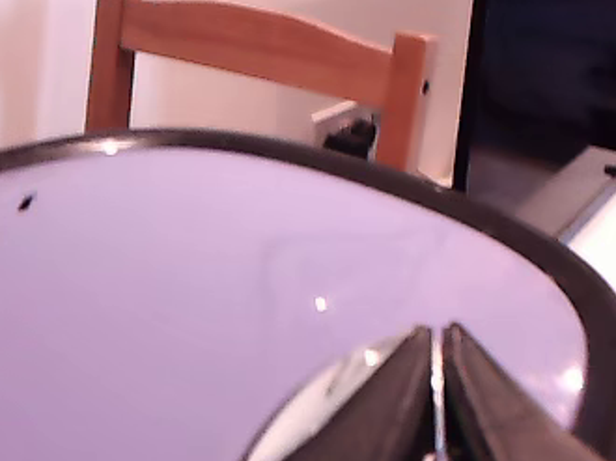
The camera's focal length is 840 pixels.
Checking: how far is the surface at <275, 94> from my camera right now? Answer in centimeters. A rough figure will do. 100 centimeters
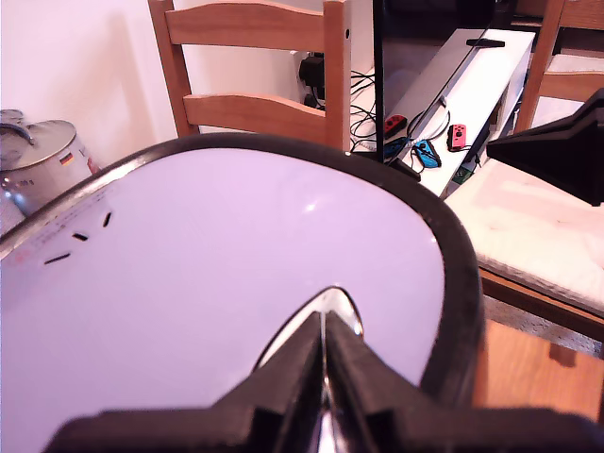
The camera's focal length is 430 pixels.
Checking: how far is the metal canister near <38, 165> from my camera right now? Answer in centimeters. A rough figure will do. 42 centimeters
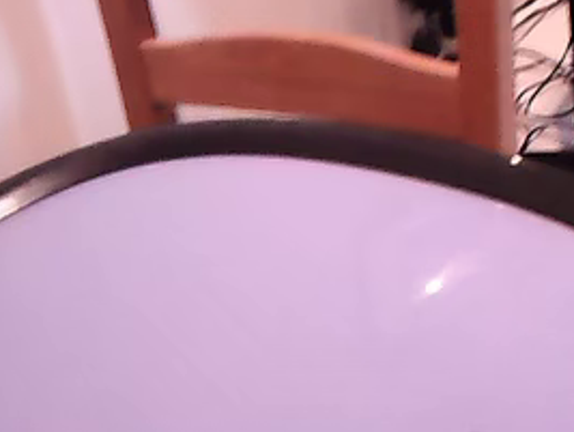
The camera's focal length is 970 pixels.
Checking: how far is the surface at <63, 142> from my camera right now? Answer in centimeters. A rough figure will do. 77 centimeters
